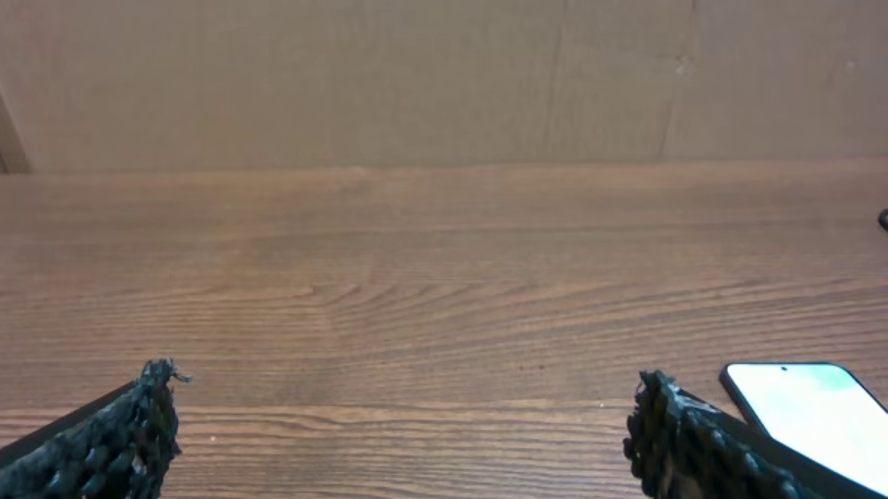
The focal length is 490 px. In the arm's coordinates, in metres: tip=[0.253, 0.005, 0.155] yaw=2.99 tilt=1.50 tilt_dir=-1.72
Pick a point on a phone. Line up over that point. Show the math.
Phone: pixel (803, 400)
Spot straight below the gripper: below the picture
Offset right in the picture ≈ 0.233 m
Offset up in the picture ≈ 0.134 m
Picture right, in the arm's axes = (cos(yaw), sin(yaw)) = (cos(2.99), sin(2.99)) = (-0.989, 0.151)
Picture up, in the arm's axes = (-sin(yaw), cos(yaw)) = (-0.151, -0.989)
Move = offset right · picture right + offset up · picture up = 0.233 · (-0.989, 0.151) + 0.134 · (-0.151, -0.989) = (-0.251, -0.097) m
New position = tip + move = (0.253, 0.005) + (-0.251, -0.097) = (0.002, -0.092) m
Distance to move = √((-0.251)² + (-0.097)²) = 0.269 m
Lined up to begin with (within 0.02 m)? 0.269 ≥ 0.02, so no
